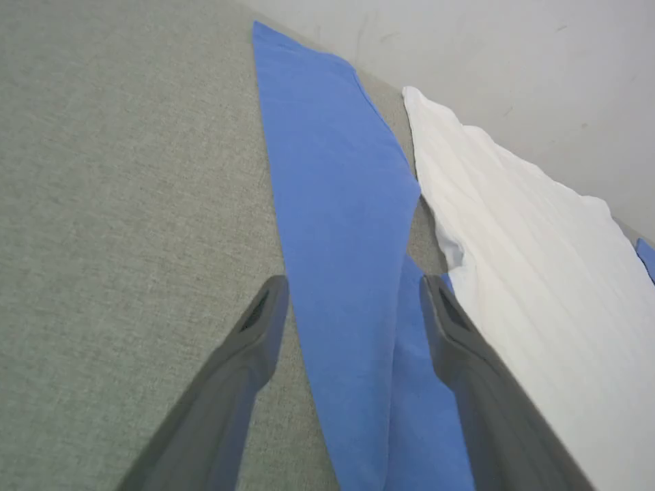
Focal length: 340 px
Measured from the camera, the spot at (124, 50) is 25.0 cm away.
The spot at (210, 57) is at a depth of 27.7 cm.
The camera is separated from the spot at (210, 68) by 26.8 cm.
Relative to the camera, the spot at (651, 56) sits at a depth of 39.5 cm.
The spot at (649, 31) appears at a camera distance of 37.3 cm.
